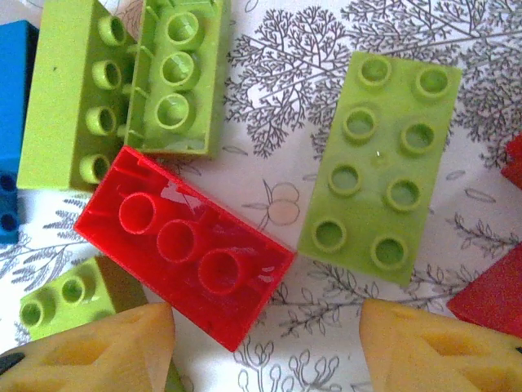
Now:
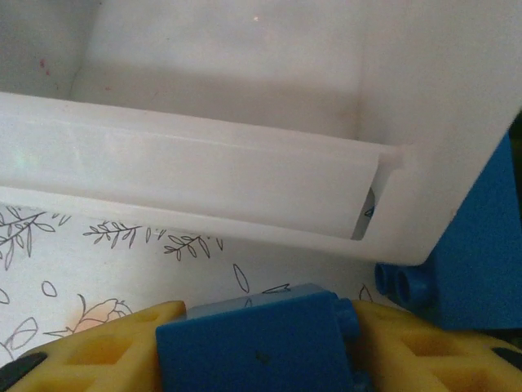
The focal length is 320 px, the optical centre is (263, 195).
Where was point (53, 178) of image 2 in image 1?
out of view
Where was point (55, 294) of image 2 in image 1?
out of view
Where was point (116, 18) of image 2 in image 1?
out of view
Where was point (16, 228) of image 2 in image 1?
out of view
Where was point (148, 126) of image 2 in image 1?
out of view
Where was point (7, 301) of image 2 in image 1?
out of view
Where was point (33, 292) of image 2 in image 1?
out of view
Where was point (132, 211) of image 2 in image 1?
out of view
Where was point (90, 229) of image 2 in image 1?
out of view
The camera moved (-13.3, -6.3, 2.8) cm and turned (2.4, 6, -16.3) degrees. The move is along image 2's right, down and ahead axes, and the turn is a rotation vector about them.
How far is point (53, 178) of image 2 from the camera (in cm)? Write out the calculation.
Same point in image 1: out of view, so can't triangulate
Depth by eye ≈ 7.2 cm
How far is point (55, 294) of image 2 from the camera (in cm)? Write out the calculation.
Same point in image 1: out of view, so can't triangulate
Depth by eye ≈ 9.9 cm
